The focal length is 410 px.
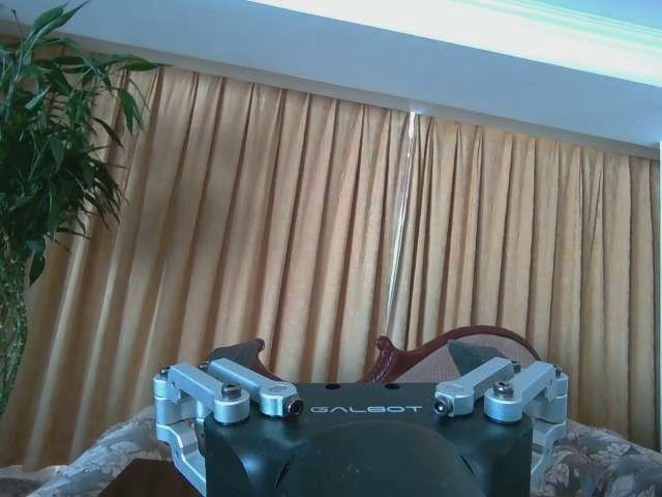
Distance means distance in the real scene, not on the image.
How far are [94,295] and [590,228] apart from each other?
3.055 metres

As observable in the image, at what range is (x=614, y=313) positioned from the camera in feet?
8.526

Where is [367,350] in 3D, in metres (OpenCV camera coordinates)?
(0.202, 0.549, 2.322)

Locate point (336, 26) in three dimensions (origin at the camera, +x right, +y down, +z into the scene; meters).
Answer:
(0.020, -0.982, 1.751)

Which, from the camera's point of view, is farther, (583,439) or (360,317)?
(360,317)

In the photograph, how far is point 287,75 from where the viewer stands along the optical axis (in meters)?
2.332

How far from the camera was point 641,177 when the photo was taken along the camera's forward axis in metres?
2.754

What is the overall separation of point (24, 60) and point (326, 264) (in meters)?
1.629

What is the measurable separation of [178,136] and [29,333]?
1.317 meters

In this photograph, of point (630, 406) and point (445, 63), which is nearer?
point (445, 63)

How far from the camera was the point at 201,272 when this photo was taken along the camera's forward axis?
7.524ft

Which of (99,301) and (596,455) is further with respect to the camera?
(99,301)

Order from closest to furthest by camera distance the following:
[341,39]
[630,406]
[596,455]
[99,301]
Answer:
[596,455] < [341,39] < [99,301] < [630,406]

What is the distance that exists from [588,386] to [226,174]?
2567 mm

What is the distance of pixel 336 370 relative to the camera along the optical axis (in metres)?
2.324

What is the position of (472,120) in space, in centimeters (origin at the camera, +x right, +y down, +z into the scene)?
(89.7, -85.4, 260.3)

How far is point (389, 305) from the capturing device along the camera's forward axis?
238.7cm

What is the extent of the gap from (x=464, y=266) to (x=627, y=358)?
3.892 feet

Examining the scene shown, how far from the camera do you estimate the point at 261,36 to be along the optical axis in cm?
188.6

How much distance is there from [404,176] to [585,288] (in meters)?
1.385

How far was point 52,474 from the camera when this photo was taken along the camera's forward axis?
1992mm

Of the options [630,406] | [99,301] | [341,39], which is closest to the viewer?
[341,39]

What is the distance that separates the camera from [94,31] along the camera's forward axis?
6.613 ft
